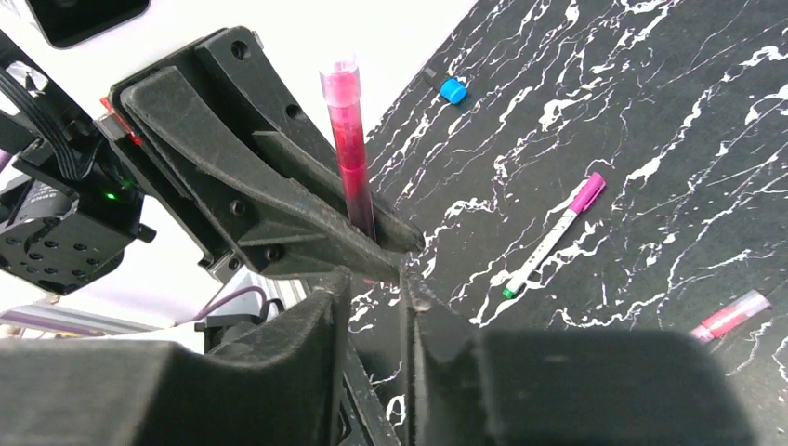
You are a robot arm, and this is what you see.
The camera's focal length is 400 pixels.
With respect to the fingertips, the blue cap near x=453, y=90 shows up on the right side of the frame.
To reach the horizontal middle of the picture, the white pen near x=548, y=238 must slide left.
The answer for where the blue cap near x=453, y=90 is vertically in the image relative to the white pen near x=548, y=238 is up.
